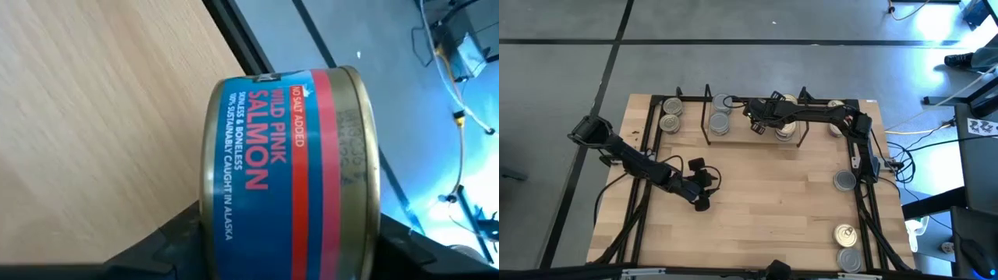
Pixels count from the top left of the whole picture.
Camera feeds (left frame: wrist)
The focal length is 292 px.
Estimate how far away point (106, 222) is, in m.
0.129
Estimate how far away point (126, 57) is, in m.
0.143
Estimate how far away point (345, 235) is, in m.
0.071
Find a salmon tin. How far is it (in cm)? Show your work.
Position in the image: (291, 183)
Opposite edges: (200, 191), (379, 186)
Size in pixels = sqrt((379 - 200)^2 + (191 - 186)^2) = 179 px
True size ≈ 4.4 cm
Distance = focal length * true size / size in pixels = 292 * 4.4 / 179 = 7.2 cm
